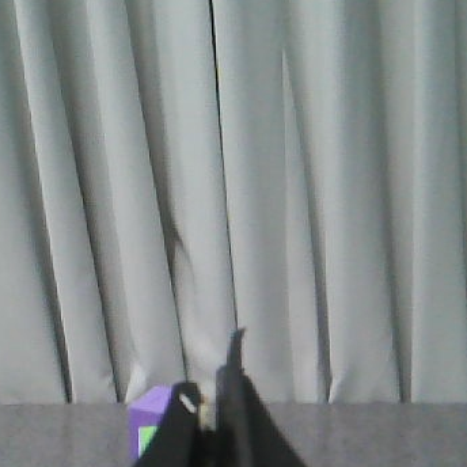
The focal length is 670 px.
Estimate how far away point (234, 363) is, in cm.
12.4
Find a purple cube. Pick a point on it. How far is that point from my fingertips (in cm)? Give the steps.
Where the fingertips would meet: at (217, 431), depth ≈ 11.7 cm
Purple cube: at (145, 412), depth ≈ 67.0 cm
Ahead = object depth - fingertip depth = 67.0 - 11.7 = 55.3 cm
Right of the fingertips ≈ -5.8 cm
Down from the fingertips ≈ 13.2 cm
Total distance = √(ahead² + right² + down²) = √(55.3² + (-5.8)² + 13.2²) = 57.1 cm
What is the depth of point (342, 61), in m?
0.729
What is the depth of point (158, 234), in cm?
79.9
